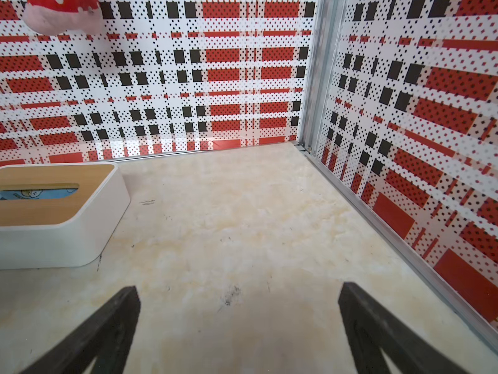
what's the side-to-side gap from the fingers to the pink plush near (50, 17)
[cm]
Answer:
23.9 cm to the left
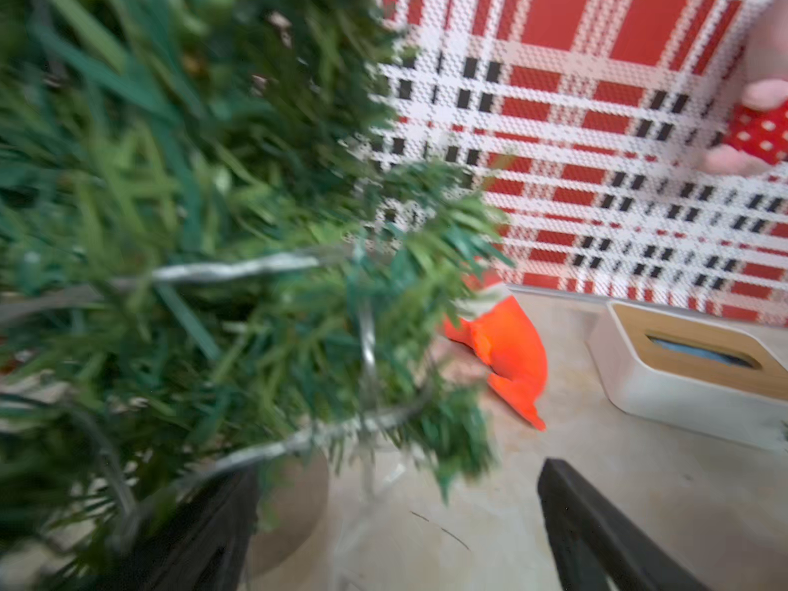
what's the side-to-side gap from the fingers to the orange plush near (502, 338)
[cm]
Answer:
11.2 cm to the right
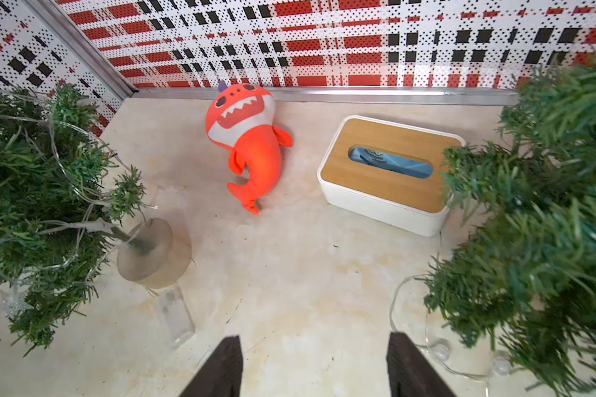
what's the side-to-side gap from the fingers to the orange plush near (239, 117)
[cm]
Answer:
12.0 cm to the left
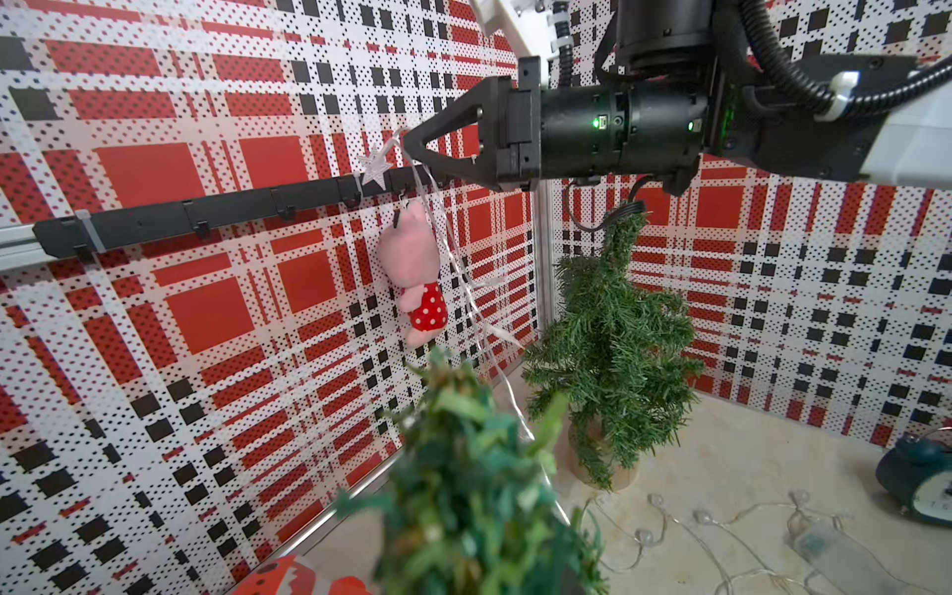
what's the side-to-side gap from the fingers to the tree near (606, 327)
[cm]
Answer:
16.0 cm to the right
